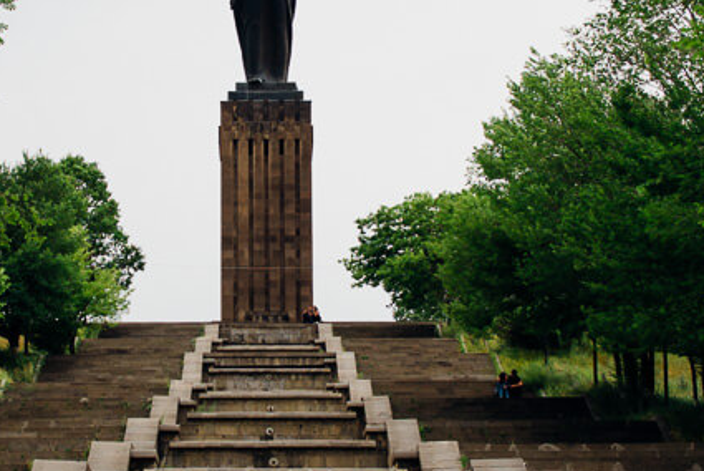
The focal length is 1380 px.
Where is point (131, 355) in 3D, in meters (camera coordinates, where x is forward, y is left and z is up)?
(30.33, 4.88, -2.66)

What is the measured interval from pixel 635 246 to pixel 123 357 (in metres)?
13.2

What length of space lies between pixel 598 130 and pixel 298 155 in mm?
10503

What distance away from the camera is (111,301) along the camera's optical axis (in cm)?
3619

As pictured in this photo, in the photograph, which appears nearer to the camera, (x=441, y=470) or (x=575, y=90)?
(x=441, y=470)

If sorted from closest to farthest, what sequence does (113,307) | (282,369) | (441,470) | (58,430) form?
(441,470) → (58,430) → (282,369) → (113,307)

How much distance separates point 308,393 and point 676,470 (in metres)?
6.04

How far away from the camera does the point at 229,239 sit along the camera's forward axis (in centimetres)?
3181

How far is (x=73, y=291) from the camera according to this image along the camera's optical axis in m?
33.5

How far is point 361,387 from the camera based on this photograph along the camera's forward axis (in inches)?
816

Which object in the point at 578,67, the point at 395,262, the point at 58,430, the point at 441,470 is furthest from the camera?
the point at 395,262

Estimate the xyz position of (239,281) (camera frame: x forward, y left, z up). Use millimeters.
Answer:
(31866, 2612, -1056)

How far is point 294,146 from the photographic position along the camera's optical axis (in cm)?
3188

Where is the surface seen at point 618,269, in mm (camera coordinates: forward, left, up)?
(21217, -4028, -513)

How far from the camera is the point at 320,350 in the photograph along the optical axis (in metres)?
26.2

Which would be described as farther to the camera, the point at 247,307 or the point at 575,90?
the point at 247,307

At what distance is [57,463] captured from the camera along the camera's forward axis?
46.4 feet

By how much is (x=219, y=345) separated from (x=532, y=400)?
7.27 m

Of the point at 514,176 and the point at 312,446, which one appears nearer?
the point at 312,446

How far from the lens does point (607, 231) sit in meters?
21.7

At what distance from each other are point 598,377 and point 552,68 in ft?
24.0

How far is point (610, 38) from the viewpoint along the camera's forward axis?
25.1 metres

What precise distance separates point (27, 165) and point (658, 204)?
3408 cm
